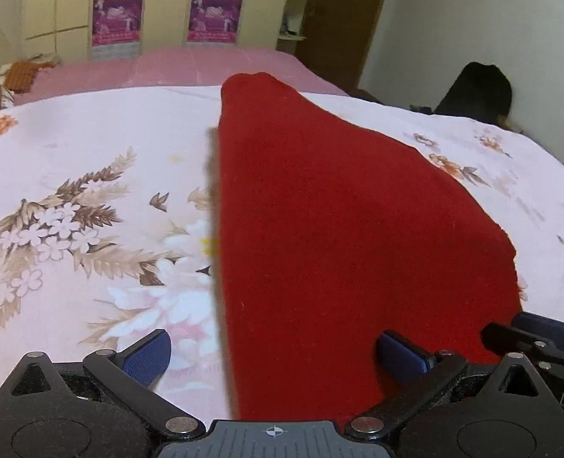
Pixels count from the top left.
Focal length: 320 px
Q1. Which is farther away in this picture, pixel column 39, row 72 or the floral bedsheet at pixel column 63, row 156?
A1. pixel column 39, row 72

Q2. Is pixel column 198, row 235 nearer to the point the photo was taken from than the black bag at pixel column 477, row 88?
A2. yes

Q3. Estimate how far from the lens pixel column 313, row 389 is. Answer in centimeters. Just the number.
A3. 11.6

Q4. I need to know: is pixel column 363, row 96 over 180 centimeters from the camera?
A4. yes

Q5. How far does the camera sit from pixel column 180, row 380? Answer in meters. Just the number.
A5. 0.126

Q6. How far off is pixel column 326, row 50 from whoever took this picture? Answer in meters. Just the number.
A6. 2.844

